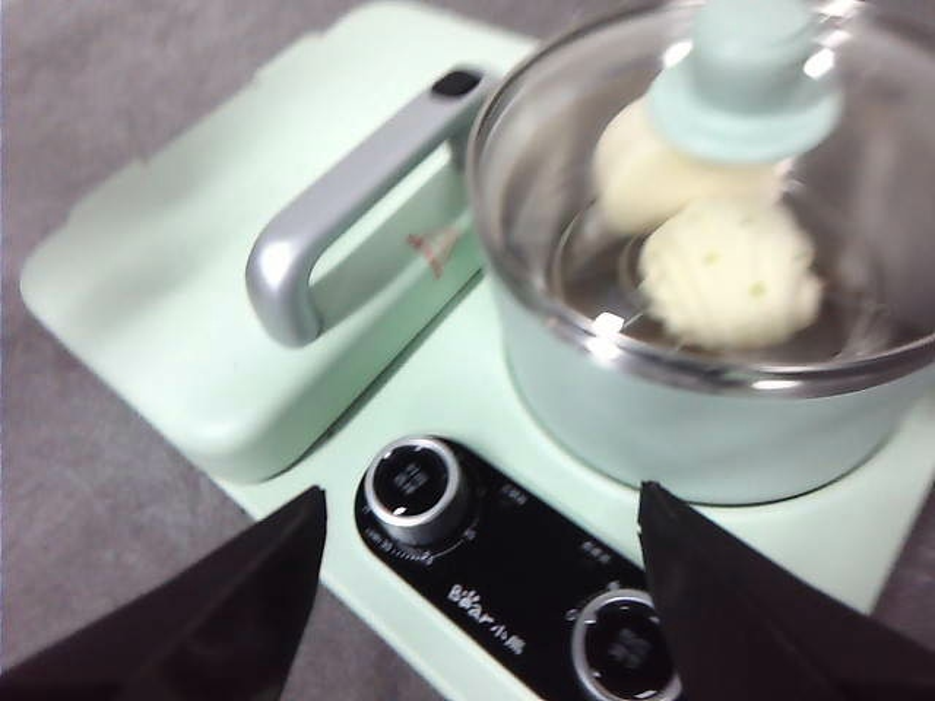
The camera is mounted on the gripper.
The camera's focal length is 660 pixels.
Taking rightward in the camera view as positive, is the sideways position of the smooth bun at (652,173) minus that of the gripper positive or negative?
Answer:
positive
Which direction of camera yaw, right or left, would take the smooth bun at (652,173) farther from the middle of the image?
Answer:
left
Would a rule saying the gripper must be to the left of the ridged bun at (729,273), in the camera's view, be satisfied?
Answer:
yes
